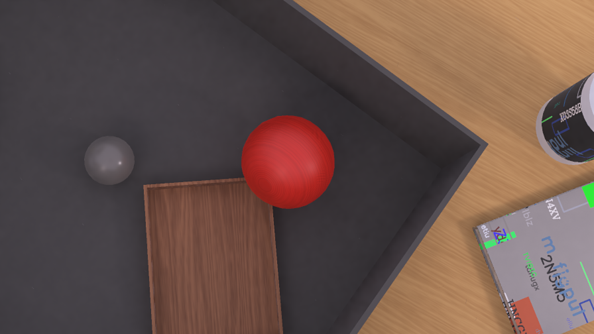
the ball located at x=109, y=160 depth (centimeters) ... 72.3
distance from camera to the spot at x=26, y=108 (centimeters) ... 76.5
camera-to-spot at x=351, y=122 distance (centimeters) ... 79.4
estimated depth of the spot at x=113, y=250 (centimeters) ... 75.2
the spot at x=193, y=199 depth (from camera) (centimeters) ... 76.4
